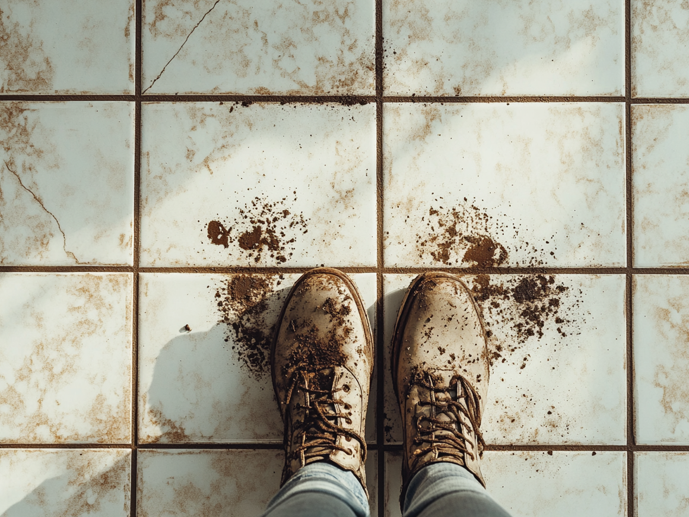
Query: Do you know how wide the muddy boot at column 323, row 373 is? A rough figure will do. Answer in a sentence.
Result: I'd put it at 11 centimetres.
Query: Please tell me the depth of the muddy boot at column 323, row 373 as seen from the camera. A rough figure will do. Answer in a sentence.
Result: That's 63 centimetres.
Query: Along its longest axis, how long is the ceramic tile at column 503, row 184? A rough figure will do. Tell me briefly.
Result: Roughly 27 centimetres.
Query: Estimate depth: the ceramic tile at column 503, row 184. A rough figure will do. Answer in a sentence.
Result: The depth is 65 centimetres.
